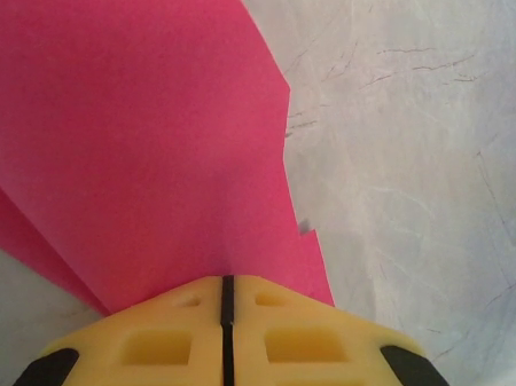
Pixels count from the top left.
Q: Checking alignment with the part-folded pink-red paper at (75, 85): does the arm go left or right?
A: left
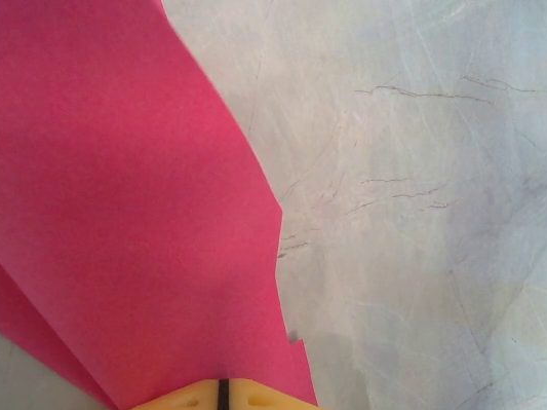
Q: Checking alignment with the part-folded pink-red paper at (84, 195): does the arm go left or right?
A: left
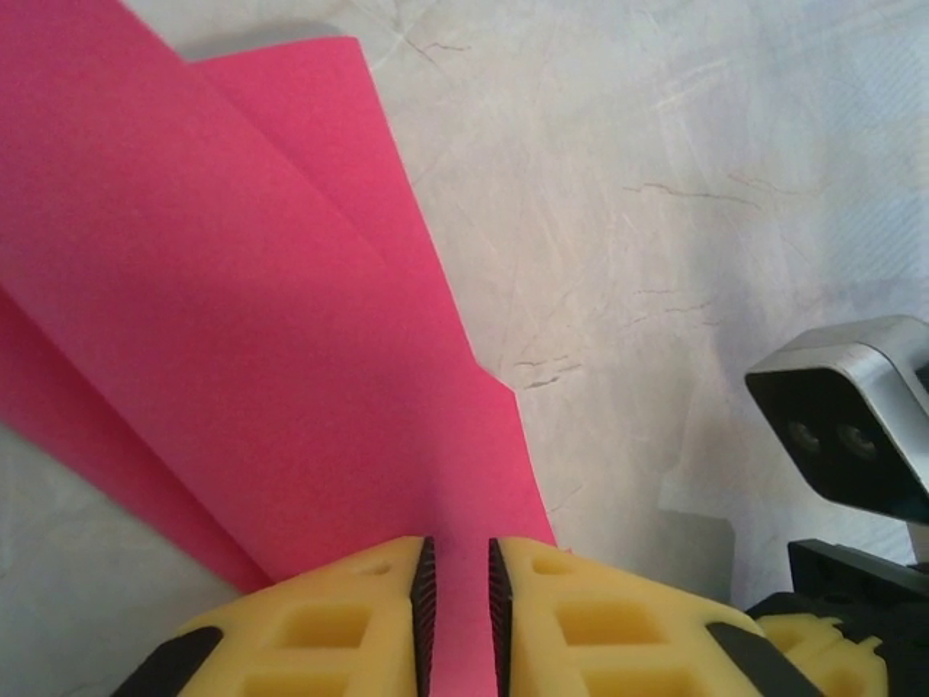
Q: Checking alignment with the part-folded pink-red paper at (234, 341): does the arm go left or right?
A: left
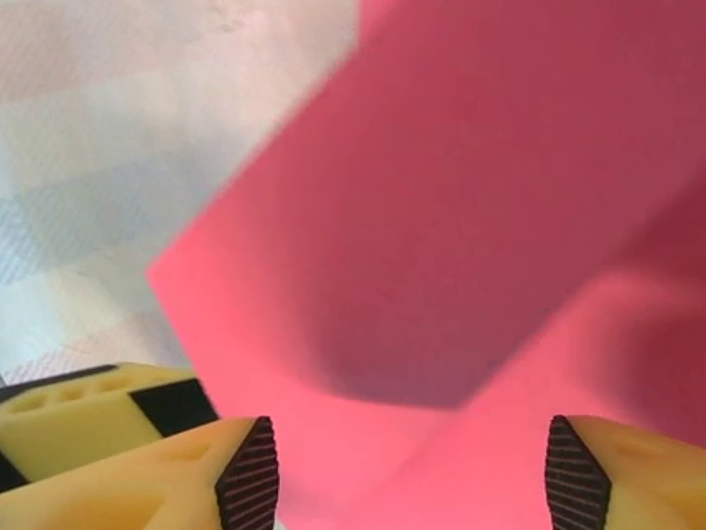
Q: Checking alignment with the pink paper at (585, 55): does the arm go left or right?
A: right
